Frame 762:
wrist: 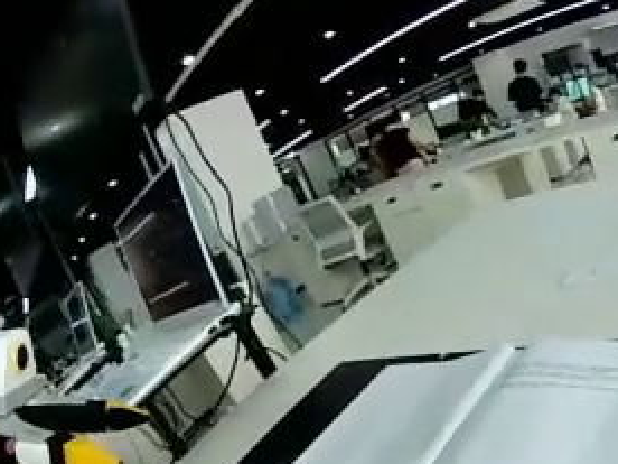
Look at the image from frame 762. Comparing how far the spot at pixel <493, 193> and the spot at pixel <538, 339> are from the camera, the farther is the spot at pixel <493, 193>.
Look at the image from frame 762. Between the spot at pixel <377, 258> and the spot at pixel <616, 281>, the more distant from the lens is the spot at pixel <377, 258>.
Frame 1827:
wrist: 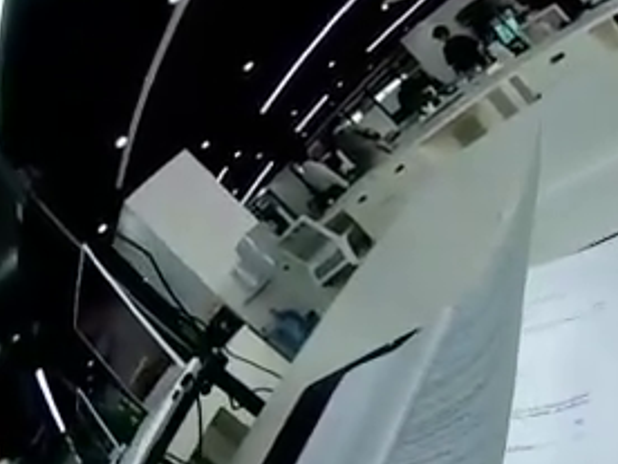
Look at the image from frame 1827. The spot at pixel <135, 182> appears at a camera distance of 5.011 metres.
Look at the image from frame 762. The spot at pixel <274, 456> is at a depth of 0.478 metres.
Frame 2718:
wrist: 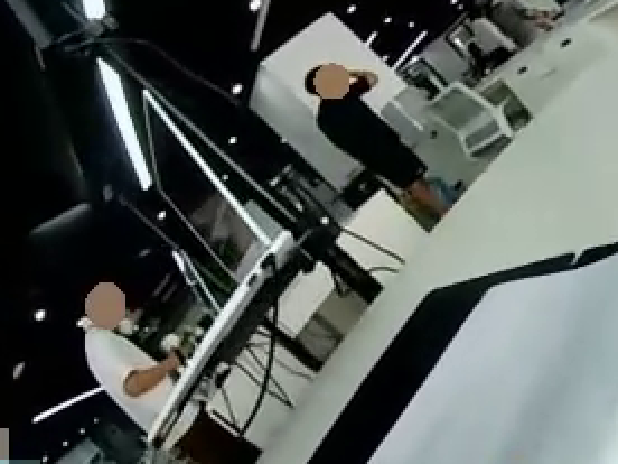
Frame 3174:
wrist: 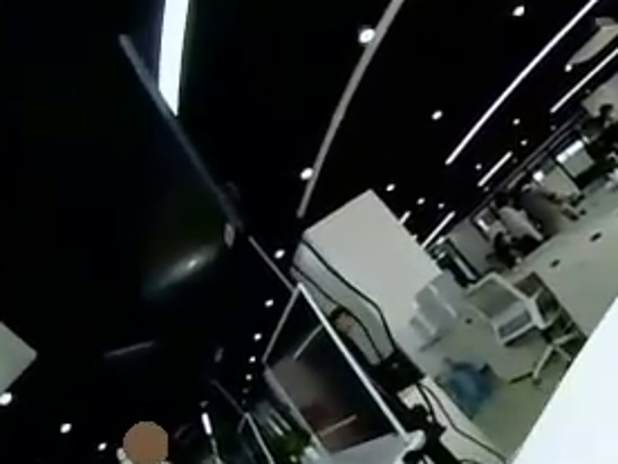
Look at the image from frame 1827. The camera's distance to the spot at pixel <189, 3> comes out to 3.097 metres.
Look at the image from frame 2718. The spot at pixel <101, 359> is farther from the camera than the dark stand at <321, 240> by 1.361 metres.
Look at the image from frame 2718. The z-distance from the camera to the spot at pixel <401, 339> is 0.373 metres.
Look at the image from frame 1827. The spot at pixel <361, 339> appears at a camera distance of 0.545 metres.
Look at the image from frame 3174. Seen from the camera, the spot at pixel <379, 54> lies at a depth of 3.757 metres.
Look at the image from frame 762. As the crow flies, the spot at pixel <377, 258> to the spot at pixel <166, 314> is 2.819 metres.
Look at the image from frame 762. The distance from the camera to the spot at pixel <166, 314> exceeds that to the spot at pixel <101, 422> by 0.479 metres.
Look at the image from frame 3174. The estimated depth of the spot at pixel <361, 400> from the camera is 0.584 metres.
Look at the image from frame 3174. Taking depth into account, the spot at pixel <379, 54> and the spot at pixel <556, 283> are 2.340 metres apart.
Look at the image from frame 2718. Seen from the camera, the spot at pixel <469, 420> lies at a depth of 0.192 metres.
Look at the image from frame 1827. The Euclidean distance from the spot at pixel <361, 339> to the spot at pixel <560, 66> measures 2.047 metres.
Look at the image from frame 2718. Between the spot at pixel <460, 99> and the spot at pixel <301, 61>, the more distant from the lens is the spot at pixel <301, 61>.
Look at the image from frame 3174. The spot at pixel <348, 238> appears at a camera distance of 4.963 metres.
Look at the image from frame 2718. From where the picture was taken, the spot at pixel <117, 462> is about 5.032 metres away.
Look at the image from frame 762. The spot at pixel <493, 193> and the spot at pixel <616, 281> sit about 2.569 metres from each other.
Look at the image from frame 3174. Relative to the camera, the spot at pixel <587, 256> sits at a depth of 2.369 metres.
